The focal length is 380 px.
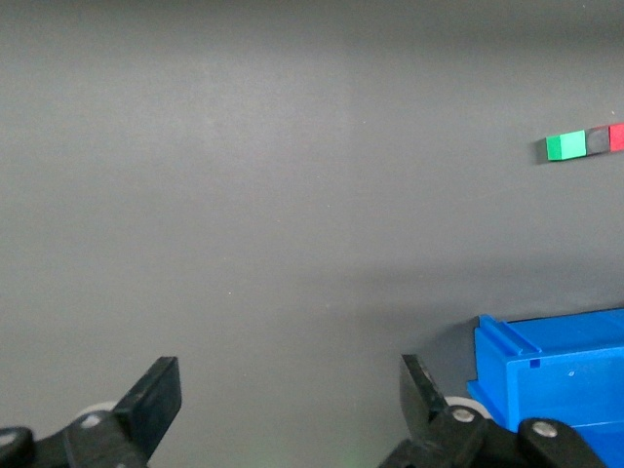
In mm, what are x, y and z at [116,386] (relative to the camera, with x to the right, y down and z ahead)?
(-336, 251, 634)

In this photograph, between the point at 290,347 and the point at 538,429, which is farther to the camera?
the point at 290,347

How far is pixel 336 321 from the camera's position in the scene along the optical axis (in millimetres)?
615

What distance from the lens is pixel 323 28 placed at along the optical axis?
1.796 feet

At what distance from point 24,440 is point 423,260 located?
1.831 feet

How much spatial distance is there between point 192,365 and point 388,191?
42.8 centimetres

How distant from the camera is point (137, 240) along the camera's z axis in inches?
23.46

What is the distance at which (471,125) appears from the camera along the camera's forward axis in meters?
0.567

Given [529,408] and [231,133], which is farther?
[529,408]

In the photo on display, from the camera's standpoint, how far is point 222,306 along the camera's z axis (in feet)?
2.007

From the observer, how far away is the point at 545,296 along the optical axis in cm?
60.7

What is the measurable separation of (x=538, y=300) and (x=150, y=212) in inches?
25.03

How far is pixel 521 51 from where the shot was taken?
55.1cm

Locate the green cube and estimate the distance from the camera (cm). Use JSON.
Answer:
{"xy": [566, 147], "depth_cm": 53.8}

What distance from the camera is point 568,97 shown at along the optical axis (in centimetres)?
56.1

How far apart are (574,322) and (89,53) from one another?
84.0 centimetres

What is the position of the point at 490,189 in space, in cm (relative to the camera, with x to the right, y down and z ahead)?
(27.2, -7.5, 58.1)

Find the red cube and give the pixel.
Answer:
(617,137)

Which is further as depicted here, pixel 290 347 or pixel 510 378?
pixel 290 347
